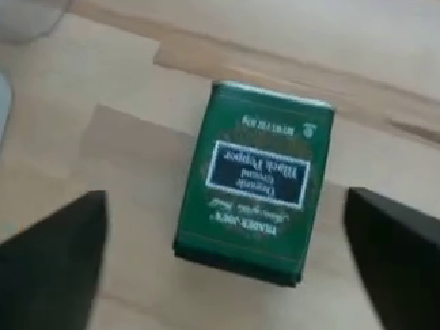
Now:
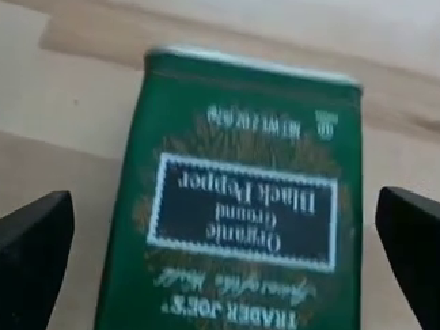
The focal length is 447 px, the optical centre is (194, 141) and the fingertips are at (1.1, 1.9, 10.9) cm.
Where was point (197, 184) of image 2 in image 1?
[233, 157]
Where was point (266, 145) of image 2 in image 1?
[273, 140]
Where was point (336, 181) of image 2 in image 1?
[309, 162]
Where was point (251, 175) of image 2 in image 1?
[262, 155]
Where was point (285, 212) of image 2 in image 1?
[279, 176]
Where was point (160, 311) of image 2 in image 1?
[209, 218]
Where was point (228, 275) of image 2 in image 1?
[244, 204]
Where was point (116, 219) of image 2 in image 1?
[191, 171]
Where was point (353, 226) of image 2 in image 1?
[315, 187]
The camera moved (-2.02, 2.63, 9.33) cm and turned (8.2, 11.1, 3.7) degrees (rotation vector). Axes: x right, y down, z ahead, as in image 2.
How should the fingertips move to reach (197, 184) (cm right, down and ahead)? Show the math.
Same point in image 1: (233, 157)
Lens distortion: small
Corrected for the turn = (233, 157) rotated by (-8.2, -11.1, -3.7) degrees = (149, 222)
Disparity in x = 149 - 197 = -48 px
Pixels from centre = 149 - 194 = -45 px
Depth = (focal length · move right - pixels from centre · move ahead) / disparity = (447 · (-2.02) - (-45) · 9.33) / (-48) = (-902.94 - (-419.85)) / (-48) = -483.09 / (-48) = 10.1 cm
Right of the camera = (x - centre x) · depth / focal length = (197 - 194) · 10.1 / 447 = 0.1 cm
Down from the camera = (y - centre y) · depth / focal length = (184 - 141) · 10.1 / 447 = 1.0 cm
Offset = (right, down, depth) - fingertips = (0.1, 1.0, 10.1) - (1.1, 1.9, 10.9) = (-1.0, -0.9, -0.8) cm
Would the fingertips close on that exact spot? maybe
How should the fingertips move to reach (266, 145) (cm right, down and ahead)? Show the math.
Same point in image 1: (273, 140)
Lens distortion: small
Corrected for the turn = (273, 140) rotated by (-8.2, -11.1, -3.7) degrees = (188, 202)
Disparity in x = 188 - 266 = -78 px
Pixels from centre = 188 - 194 = -6 px
Depth = (focal length · move right - pixels from centre · move ahead) / disparity = (447 · (-2.02) - (-6) · 9.33) / (-78) = (-902.94 - (-55.98)) / (-78) = -846.96 / (-78) = 10.9 cm
Right of the camera = (x - centre x) · depth / focal length = (266 - 194) · 10.9 / 447 = 1.8 cm
Down from the camera = (y - centre y) · depth / focal length = (145 - 141) · 10.9 / 447 = 0.1 cm
Offset = (right, down, depth) - fingertips = (1.8, 0.1, 10.9) - (1.1, 1.9, 10.9) = (0.7, -1.8, 0.0) cm
Would the fingertips close on that exact spot? maybe
